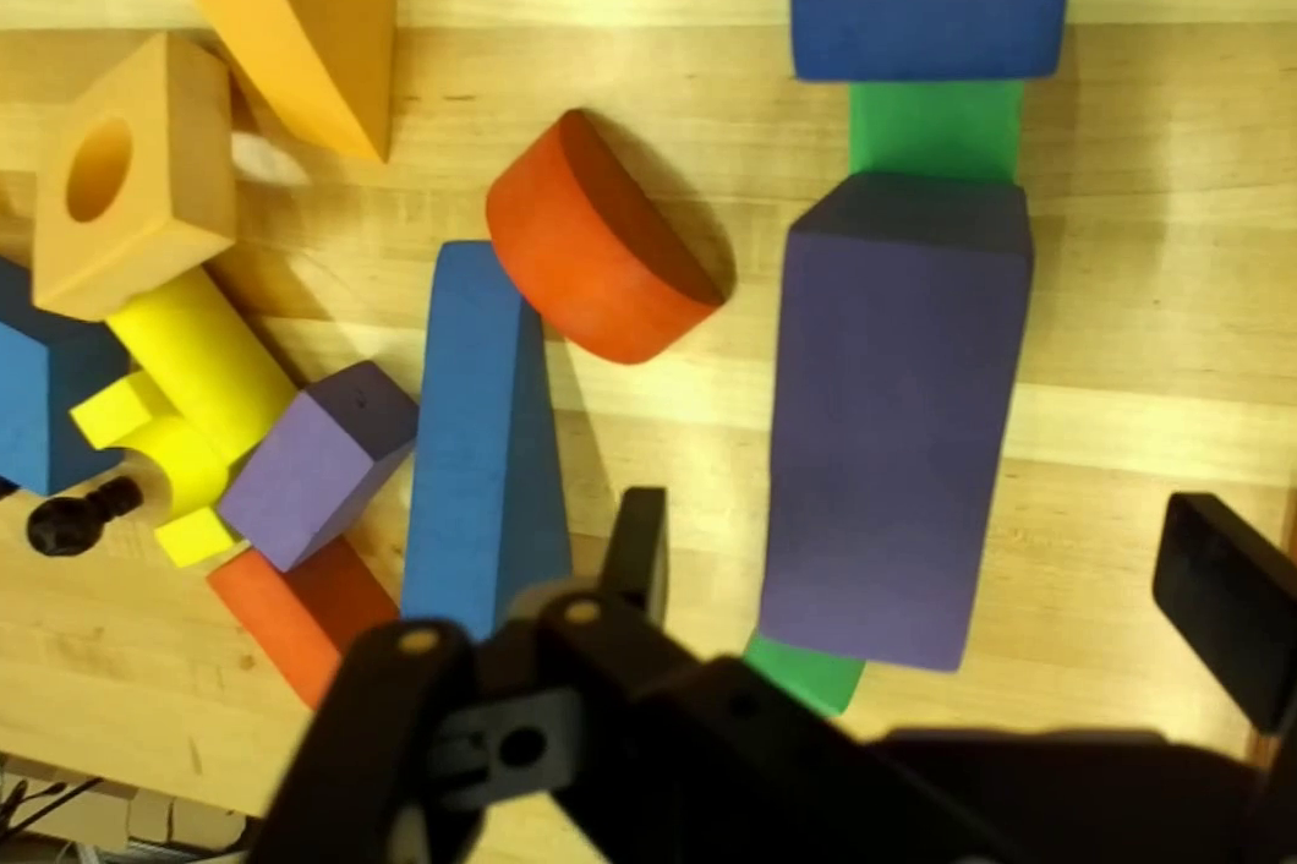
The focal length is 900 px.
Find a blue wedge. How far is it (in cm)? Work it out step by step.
Position in the image: (488, 437)
Edges: (417, 433), (557, 447)
Size in the image = sqrt((557 - 417)**2 + (447 - 433)**2) = 141 px
Real size ~ 4.9 cm
Depth = focal length * real size / size in the image = 900 * 4.9 / 141 = 31.3 cm
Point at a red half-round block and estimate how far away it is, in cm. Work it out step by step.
Position in the image: (603, 247)
Edges: (520, 155), (665, 349)
Size in the image = sqrt((665 - 520)**2 + (349 - 155)**2) = 242 px
Real size ~ 7.5 cm
Depth = focal length * real size / size in the image = 900 * 7.5 / 242 = 27.9 cm
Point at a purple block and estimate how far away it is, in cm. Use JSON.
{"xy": [892, 437], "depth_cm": 14.0}
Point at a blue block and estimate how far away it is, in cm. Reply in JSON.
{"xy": [928, 31], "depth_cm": 11.9}
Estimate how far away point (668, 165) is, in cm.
28.9
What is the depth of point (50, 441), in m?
0.36
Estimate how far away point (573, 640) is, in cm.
10.7
